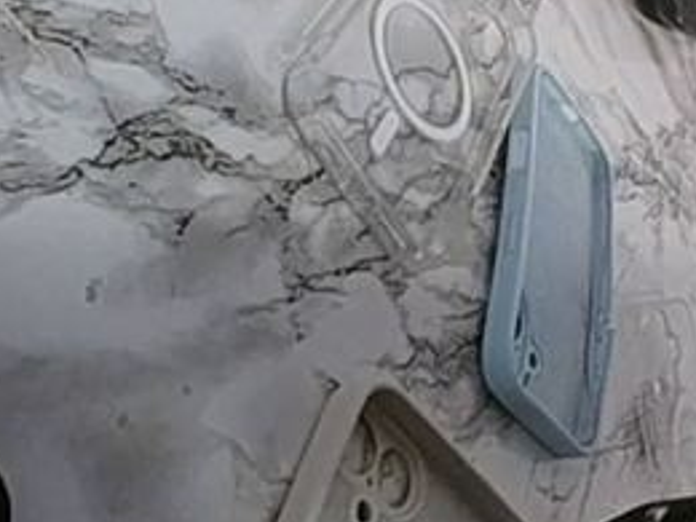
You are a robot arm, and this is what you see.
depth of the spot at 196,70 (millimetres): 222
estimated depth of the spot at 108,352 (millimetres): 183
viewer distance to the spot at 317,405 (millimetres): 229
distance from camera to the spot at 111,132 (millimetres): 196
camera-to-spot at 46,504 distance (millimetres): 162
